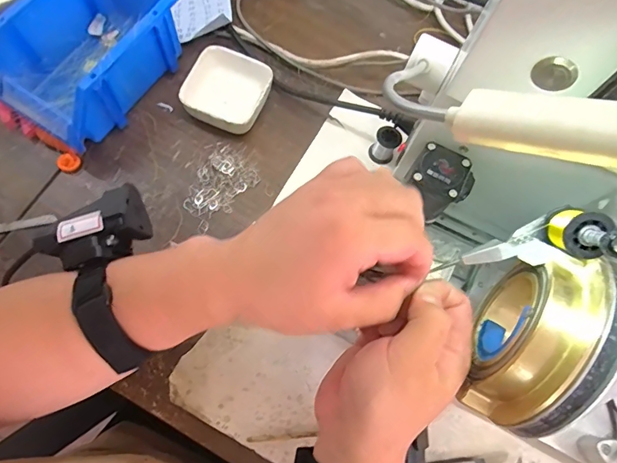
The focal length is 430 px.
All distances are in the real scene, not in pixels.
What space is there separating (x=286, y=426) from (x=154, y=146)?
12.67 inches

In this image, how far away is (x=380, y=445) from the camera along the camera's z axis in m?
0.253

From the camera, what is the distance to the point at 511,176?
41.7cm

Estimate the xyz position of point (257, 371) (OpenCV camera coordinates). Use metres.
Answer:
(-0.049, 0.133, 0.398)

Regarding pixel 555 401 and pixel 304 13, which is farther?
pixel 304 13

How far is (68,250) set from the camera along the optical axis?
0.964 feet

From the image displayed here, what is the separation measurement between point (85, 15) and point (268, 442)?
49.8cm

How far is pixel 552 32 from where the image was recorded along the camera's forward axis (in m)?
0.224

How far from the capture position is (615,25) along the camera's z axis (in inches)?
8.20

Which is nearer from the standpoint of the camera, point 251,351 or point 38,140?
point 251,351

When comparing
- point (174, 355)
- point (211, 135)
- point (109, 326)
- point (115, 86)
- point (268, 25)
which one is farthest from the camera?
point (268, 25)

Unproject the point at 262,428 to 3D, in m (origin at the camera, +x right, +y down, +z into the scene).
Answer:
(-0.043, 0.181, 0.380)

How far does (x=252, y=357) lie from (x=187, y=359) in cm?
6.1

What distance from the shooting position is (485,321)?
31.4cm

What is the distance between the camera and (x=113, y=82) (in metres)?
0.433

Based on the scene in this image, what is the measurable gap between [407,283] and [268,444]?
0.710 ft

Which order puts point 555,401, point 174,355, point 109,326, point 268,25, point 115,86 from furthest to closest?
point 268,25, point 115,86, point 174,355, point 109,326, point 555,401

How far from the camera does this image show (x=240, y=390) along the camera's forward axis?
0.390m

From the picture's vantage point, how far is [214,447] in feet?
1.225

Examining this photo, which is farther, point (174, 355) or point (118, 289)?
point (174, 355)

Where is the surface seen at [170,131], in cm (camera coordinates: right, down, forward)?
(-15.3, -10.8, 48.3)

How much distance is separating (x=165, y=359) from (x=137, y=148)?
231 mm

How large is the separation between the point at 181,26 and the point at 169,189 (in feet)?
0.683
